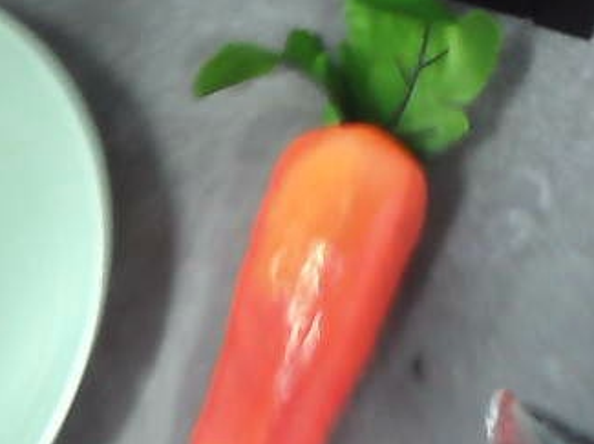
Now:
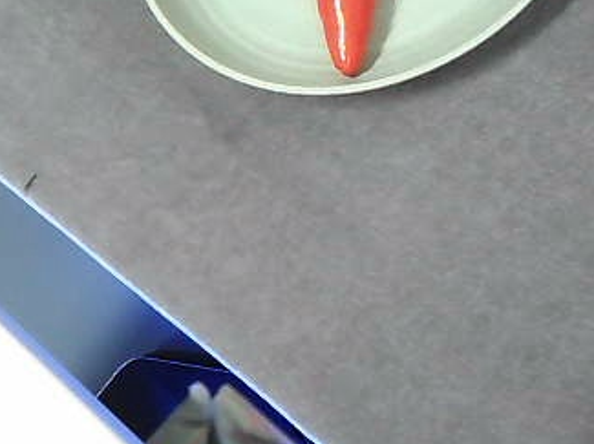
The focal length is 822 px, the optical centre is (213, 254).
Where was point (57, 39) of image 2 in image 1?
out of view
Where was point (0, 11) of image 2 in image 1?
out of view
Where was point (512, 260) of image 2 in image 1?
out of view
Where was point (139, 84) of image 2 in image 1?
out of view
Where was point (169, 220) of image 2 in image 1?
out of view
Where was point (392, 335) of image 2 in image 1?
out of view
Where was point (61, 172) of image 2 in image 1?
out of view
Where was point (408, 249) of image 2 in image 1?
out of view
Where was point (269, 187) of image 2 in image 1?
out of view
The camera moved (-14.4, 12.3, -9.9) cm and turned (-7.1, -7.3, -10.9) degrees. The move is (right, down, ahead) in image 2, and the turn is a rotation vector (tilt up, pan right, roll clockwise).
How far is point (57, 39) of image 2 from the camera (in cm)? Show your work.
Match in image 1: out of view, so can't triangulate
Depth ≈ 40.3 cm
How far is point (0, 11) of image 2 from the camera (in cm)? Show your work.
Match in image 1: out of view, so can't triangulate
Depth ≈ 41.6 cm
